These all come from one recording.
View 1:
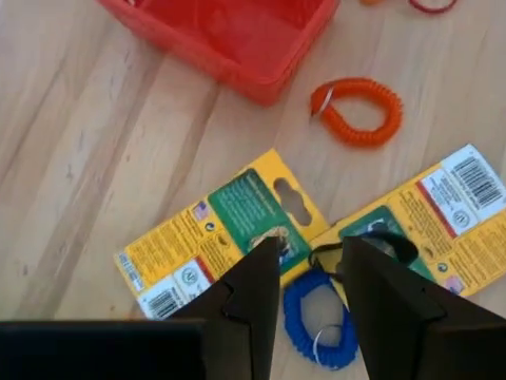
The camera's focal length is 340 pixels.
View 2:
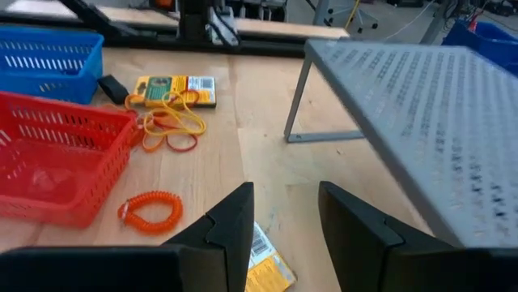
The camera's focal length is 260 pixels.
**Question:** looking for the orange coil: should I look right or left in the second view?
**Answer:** left

